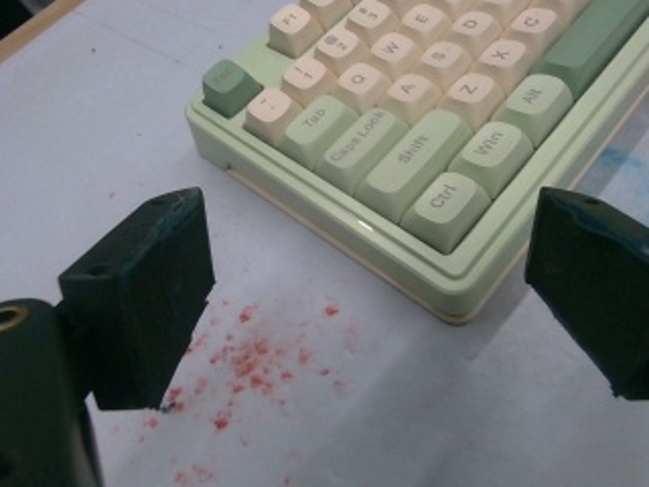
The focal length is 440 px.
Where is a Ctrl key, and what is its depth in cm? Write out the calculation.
Location: (453, 203)
Opposite edges: (422, 240), (471, 180)
Size in the image = √((471 − 422)² + (240 − 180)²) = 77 px
Physical size ≈ 2.2 cm
Distance from the camera = focal length × physical size / size in the image = 440 × 2.2 / 77 = 12.6 cm
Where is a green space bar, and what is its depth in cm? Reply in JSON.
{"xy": [585, 49], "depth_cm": 14.5}
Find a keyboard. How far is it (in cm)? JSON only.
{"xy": [398, 112], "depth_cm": 15.1}
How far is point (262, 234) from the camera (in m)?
0.18
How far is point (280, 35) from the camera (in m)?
0.18
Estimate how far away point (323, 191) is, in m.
0.15
